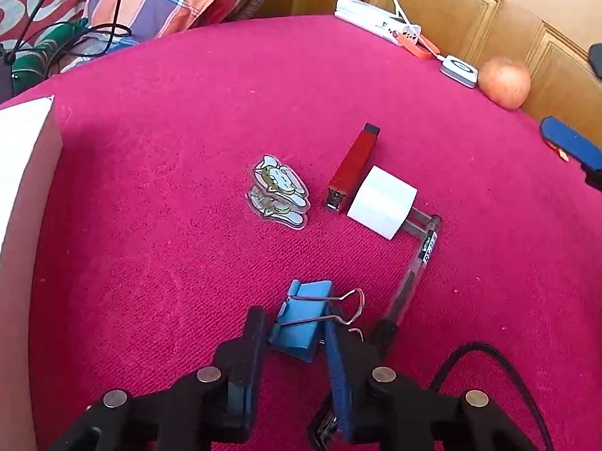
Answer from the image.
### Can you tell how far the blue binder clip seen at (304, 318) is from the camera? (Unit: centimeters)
12.1 cm

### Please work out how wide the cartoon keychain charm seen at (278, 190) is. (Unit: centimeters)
3.1 cm

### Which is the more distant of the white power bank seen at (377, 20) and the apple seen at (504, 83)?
the white power bank

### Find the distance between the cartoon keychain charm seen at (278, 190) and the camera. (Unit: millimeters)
153 mm

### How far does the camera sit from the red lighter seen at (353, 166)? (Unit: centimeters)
17.3 cm

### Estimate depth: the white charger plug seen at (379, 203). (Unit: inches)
6.0 in

